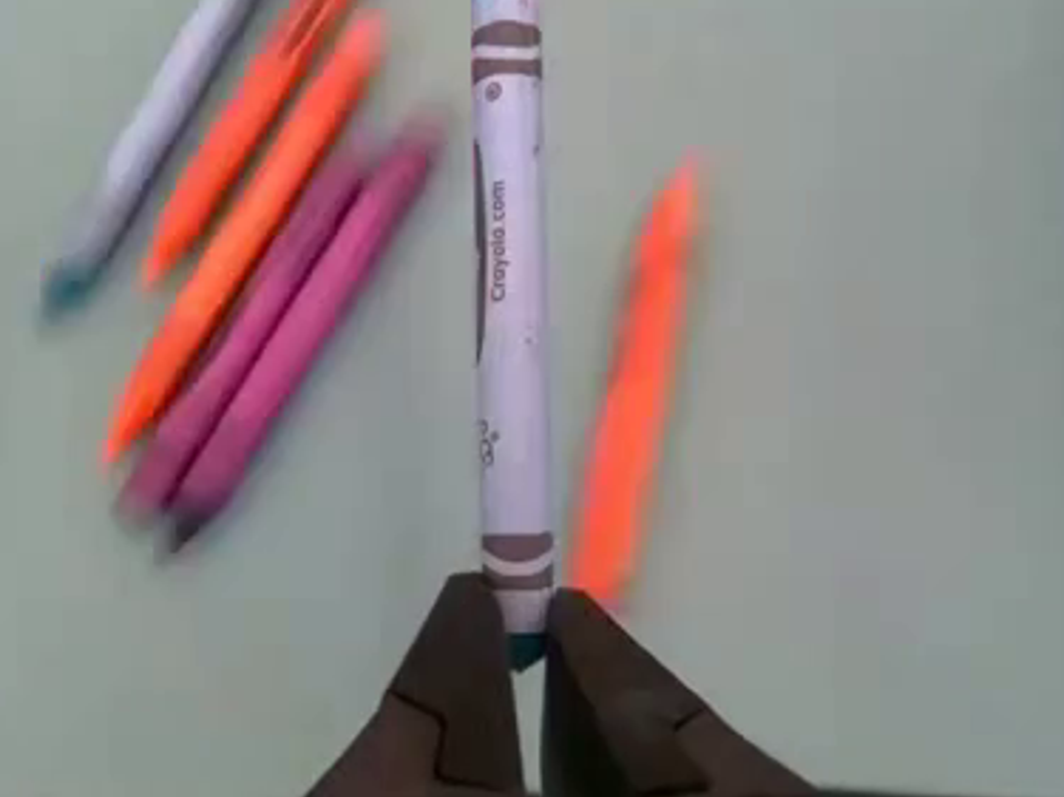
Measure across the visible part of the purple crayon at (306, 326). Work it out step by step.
Actual span: about 9.3 cm
Endpoints: (173, 545), (431, 121)
Apparent span = sqrt((431 - 173)^2 + (545 - 121)^2) = 496 px
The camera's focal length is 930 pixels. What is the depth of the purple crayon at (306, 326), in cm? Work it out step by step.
Distance from the camera = focal length * actual span / apparent span = 930 * 9.3 / 496 = 17.4 cm
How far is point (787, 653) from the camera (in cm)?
15.8
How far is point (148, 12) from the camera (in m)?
0.186
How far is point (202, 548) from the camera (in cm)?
16.8
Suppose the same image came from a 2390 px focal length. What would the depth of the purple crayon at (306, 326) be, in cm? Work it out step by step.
Distance from the camera = focal length * actual span / apparent span = 2390 * 9.3 / 496 = 44.8 cm
